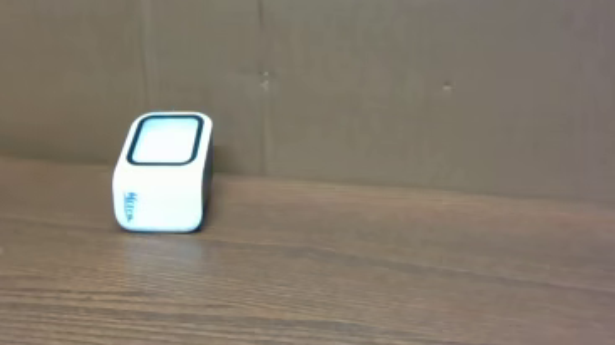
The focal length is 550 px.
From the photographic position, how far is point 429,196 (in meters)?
0.614

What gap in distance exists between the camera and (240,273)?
0.464 metres

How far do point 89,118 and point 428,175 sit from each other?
0.429m

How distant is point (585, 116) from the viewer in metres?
0.584

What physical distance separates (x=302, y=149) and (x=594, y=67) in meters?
0.298

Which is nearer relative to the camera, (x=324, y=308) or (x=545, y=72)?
(x=324, y=308)

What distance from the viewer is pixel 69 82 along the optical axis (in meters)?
0.675

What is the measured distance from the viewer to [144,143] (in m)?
0.546

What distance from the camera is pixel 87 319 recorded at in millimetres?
396

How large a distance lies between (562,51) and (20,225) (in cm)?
56.9

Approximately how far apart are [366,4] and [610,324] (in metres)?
0.358

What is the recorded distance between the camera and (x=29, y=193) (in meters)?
0.608

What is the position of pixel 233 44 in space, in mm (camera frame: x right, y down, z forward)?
(-85, -145, 615)

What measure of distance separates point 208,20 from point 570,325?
0.453 m

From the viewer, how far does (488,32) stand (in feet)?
1.868

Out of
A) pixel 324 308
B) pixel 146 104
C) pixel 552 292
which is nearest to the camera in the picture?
pixel 324 308

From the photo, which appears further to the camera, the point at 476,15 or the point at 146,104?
the point at 146,104

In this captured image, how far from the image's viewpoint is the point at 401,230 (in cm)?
54.3

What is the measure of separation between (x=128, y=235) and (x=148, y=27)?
257mm

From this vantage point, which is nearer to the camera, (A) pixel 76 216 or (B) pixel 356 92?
(A) pixel 76 216

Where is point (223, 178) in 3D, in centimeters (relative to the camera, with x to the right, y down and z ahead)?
(-10.3, 0.7, 65.7)

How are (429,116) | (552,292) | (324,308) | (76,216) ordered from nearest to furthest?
(324,308)
(552,292)
(76,216)
(429,116)

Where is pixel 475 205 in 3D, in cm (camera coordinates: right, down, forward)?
(17.1, 3.5, 59.8)
